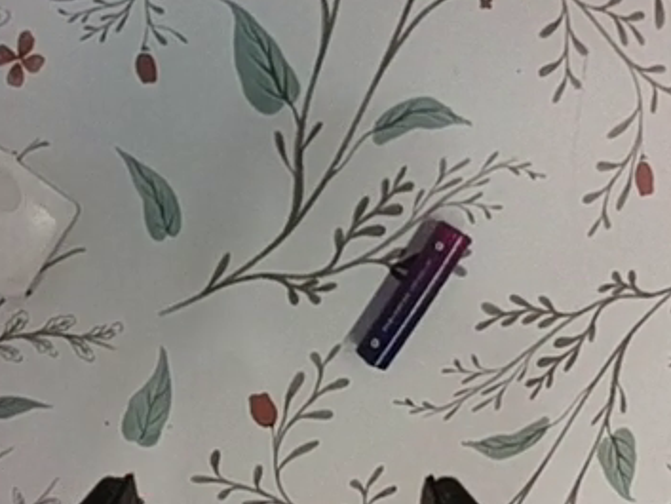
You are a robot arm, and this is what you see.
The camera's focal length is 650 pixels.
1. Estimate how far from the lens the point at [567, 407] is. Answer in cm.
19.6 cm
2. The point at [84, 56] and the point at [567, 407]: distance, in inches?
7.0 in
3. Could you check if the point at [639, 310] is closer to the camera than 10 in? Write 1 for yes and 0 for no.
1
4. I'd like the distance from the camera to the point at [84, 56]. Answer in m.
0.156 m
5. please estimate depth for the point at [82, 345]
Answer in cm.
17.3 cm
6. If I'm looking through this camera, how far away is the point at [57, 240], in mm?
164 mm
